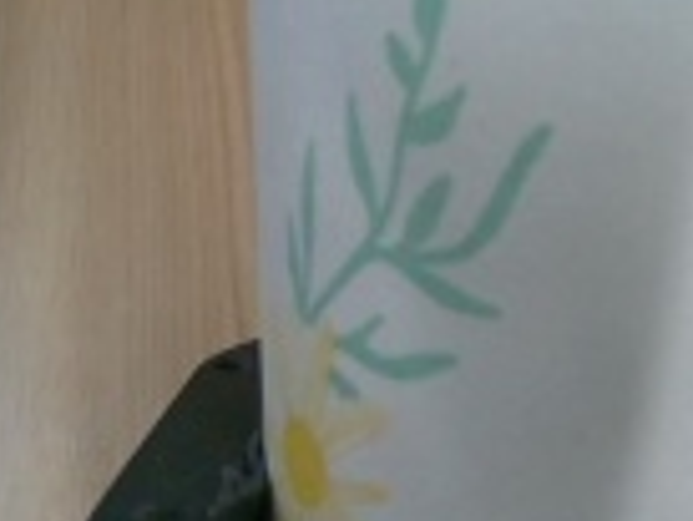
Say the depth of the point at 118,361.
Roughly 21.3 cm from the viewpoint.
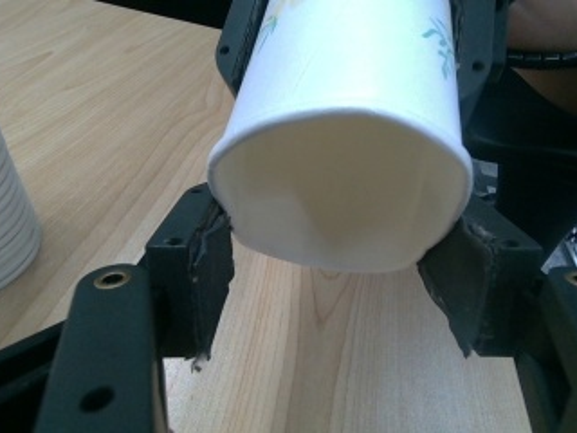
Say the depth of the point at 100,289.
Roughly 7.2 cm from the viewpoint.
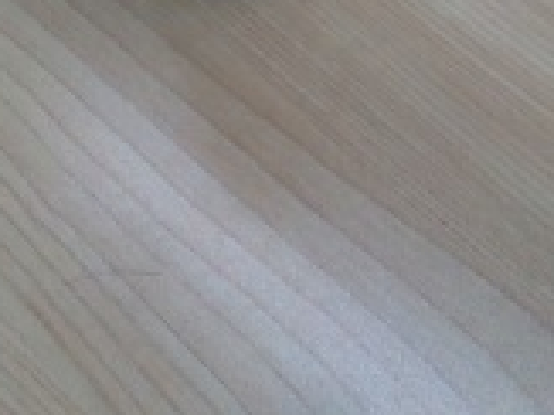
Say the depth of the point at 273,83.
Roughly 20.2 cm from the viewpoint.
